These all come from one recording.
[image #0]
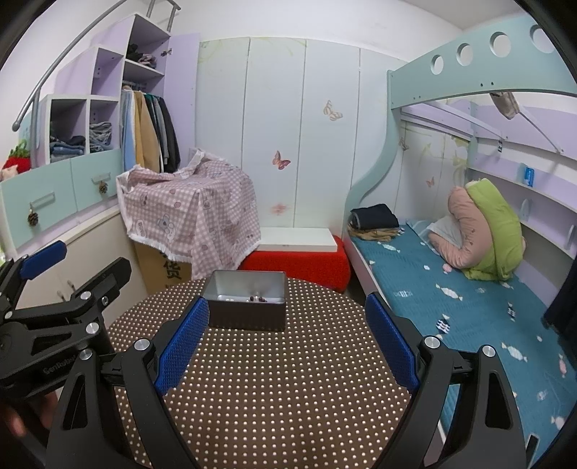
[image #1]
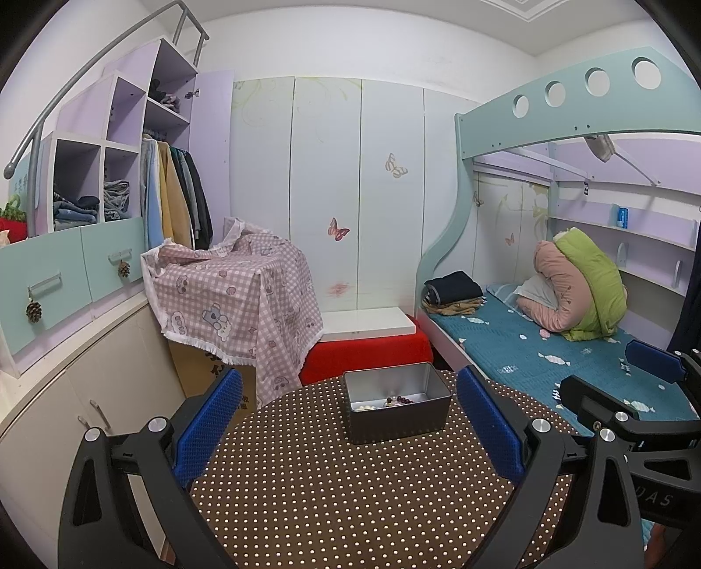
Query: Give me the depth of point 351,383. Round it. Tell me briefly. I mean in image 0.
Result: Point 351,383 is at a depth of 0.27 meters.
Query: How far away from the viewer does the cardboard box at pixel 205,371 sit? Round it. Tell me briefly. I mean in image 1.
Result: The cardboard box at pixel 205,371 lies at roughly 0.91 meters from the camera.
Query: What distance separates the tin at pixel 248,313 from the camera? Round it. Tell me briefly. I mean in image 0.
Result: In camera coordinates, the tin at pixel 248,313 has a depth of 0.36 meters.
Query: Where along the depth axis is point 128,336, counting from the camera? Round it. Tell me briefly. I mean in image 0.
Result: The range from the camera to point 128,336 is 0.32 meters.
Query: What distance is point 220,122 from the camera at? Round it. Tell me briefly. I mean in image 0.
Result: Point 220,122 has a depth from the camera of 1.39 meters.
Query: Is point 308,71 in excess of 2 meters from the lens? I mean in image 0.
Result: no
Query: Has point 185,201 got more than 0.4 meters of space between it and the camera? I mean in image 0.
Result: yes
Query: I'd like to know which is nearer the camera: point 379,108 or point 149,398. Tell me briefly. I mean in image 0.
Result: Of point 379,108 and point 149,398, the lower depth value goes to point 149,398.
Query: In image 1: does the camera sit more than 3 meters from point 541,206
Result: no
